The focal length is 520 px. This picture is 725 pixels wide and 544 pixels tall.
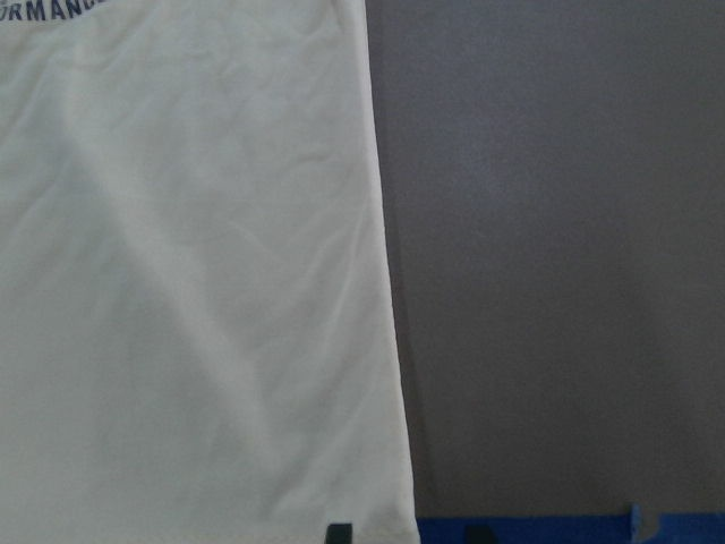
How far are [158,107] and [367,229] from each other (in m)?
0.10

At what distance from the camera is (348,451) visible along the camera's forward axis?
169 mm

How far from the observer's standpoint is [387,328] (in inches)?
7.29

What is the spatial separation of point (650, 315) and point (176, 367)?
6.59 inches

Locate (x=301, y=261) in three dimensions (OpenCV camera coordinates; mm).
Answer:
(-23, -3, 194)

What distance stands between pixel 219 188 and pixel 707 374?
18.8 centimetres

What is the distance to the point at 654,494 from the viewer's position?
6.49 inches

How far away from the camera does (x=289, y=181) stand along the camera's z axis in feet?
0.68

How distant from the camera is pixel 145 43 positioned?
231mm

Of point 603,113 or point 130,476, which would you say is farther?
point 603,113

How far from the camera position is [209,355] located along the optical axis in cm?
18.2

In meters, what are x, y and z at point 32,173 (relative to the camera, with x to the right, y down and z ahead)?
(-0.133, -0.039, 0.209)

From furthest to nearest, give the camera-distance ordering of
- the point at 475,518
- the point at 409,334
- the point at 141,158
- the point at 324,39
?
the point at 324,39 → the point at 141,158 → the point at 409,334 → the point at 475,518

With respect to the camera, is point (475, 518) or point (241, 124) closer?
point (475, 518)

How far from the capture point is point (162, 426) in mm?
174

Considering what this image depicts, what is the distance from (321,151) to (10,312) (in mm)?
129

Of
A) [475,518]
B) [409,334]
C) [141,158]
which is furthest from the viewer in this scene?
[141,158]

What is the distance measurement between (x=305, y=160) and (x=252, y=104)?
3.6 centimetres

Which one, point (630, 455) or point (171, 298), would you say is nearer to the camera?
point (630, 455)

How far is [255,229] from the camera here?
199 millimetres

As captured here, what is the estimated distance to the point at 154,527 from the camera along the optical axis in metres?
0.16

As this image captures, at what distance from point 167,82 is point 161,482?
160 mm

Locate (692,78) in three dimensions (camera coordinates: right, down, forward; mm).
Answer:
(139, -81, 221)
